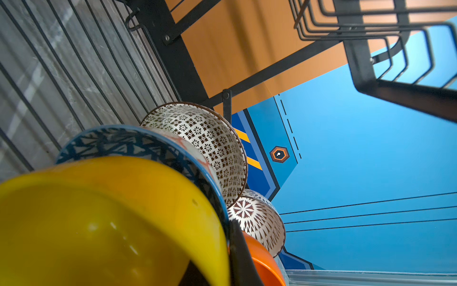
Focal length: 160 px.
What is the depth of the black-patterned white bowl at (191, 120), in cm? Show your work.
Physical size ~ 12.5 cm
Edges: (164, 104), (246, 181)
Size in pixels = sqrt((246 - 164)**2 + (181 - 104)**2) = 112 px
Distance = focal length * physical size / size in pixels = 160 * 12.5 / 112 = 17.9 cm
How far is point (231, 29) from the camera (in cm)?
31.9
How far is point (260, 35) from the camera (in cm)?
31.0
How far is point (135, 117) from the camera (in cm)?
20.0
